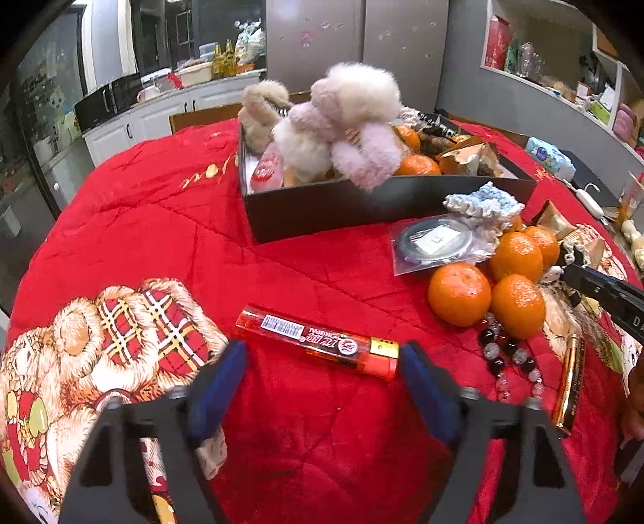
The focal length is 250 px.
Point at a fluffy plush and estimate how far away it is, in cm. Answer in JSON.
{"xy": [262, 99], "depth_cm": 18.6}
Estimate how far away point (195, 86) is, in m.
0.990
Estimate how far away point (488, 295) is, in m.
0.114
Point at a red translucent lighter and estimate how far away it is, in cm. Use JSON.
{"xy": [370, 355], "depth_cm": 10.6}
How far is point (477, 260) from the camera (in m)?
0.142
